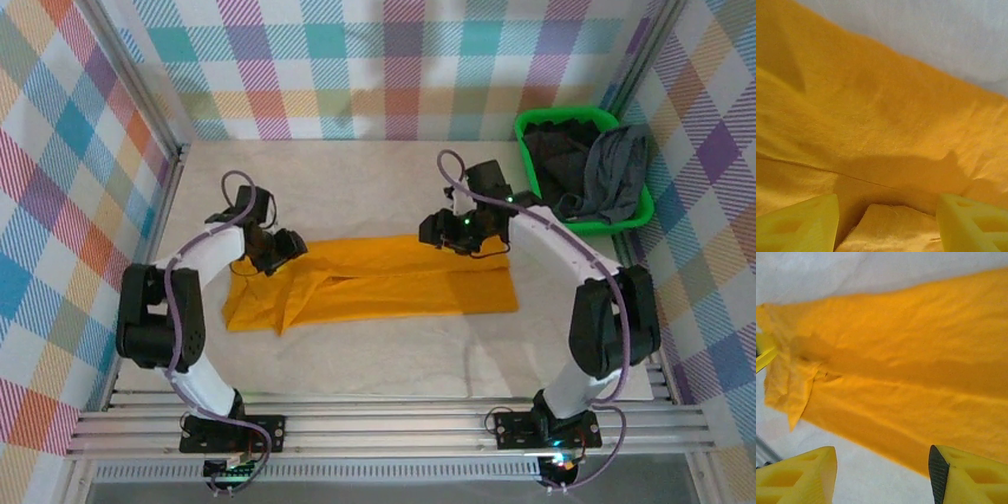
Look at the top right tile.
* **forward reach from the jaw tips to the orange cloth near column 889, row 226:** 0.8 inches
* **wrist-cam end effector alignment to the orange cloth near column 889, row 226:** 0.1 inches to the right, then 1.5 inches down
